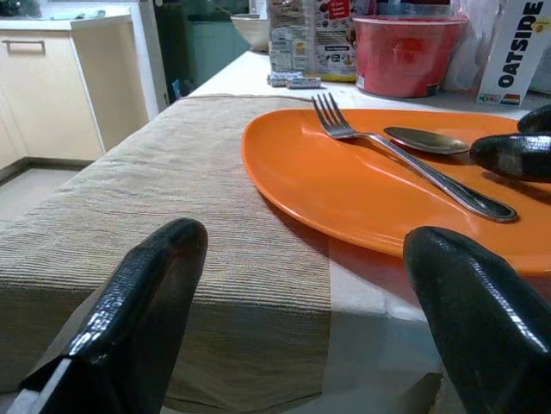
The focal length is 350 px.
Input: In this image, which is closer: the spot at pixel (91,187) or the spot at pixel (333,281)?
Output: the spot at pixel (333,281)
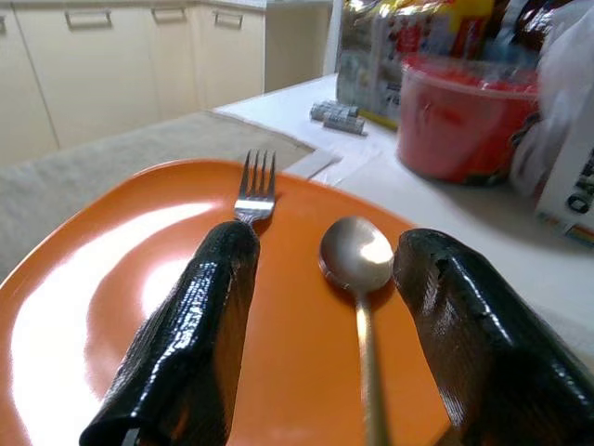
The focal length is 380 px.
Input: In this image, which is closer: the spot at pixel (377,247) or the spot at pixel (416,234)?
Output: the spot at pixel (416,234)
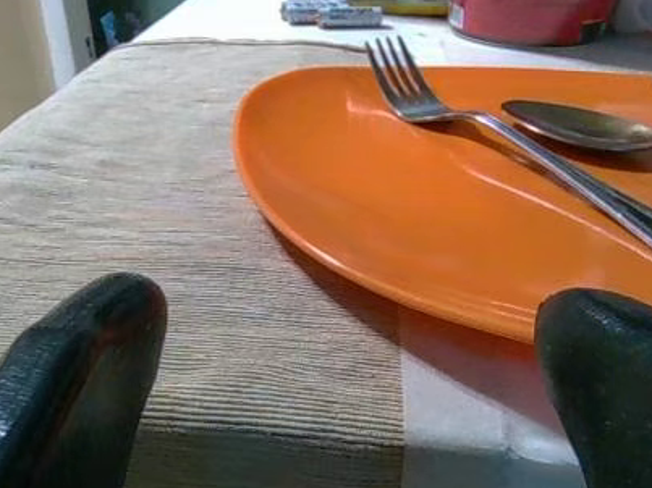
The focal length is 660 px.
Input: In this image, which is closer: the spot at pixel (361,202) or the spot at pixel (127,105)?
Output: the spot at pixel (361,202)
